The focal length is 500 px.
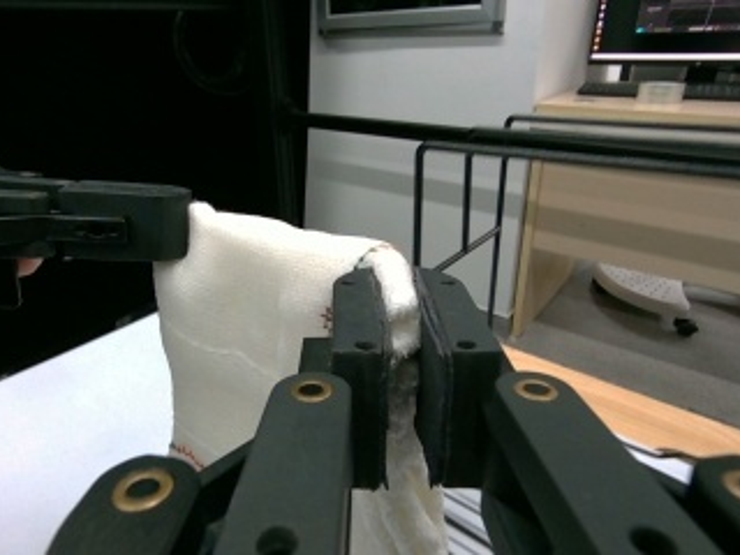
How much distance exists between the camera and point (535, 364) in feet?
1.801

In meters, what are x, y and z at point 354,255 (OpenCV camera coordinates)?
(-0.004, -0.005, 0.122)

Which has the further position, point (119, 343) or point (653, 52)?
point (653, 52)

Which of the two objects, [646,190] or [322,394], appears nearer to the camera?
[322,394]

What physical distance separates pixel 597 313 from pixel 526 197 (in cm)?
60.8

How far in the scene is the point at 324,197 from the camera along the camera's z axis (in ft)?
6.329

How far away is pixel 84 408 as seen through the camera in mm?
459

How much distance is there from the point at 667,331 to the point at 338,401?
1904 millimetres

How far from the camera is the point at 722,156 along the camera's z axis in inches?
34.97

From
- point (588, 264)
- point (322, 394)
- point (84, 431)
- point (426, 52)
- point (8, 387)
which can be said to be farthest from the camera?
point (588, 264)

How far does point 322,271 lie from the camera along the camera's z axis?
0.410ft

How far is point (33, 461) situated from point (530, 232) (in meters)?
1.378

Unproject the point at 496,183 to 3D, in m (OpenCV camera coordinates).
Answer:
(0.374, -0.279, 1.511)

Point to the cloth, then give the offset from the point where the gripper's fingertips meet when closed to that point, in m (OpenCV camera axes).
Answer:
(246, 313), offset (-0.045, 0.005, 0.049)

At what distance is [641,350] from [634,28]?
973 millimetres

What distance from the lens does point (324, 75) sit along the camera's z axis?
1722 millimetres

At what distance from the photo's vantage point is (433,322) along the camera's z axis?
3.55 inches

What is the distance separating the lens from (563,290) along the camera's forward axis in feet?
6.460
